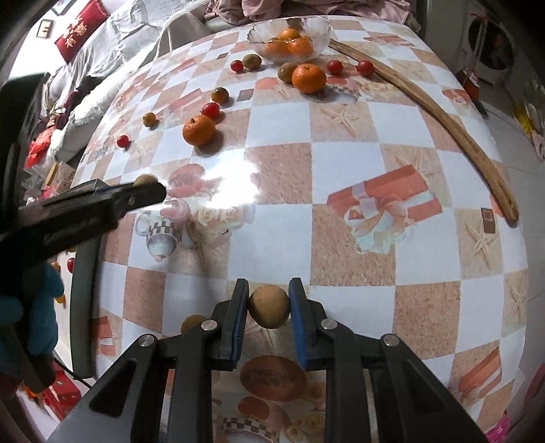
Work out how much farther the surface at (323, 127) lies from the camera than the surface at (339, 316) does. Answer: 1.8 in.
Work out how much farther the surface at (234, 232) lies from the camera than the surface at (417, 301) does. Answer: 2.1 in.
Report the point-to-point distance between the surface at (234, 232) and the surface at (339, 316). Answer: 4.2 in.
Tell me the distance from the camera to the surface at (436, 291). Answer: 4.7 in.
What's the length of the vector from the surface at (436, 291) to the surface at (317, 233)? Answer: 4.4 in.
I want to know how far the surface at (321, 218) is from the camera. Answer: 6.3 in.
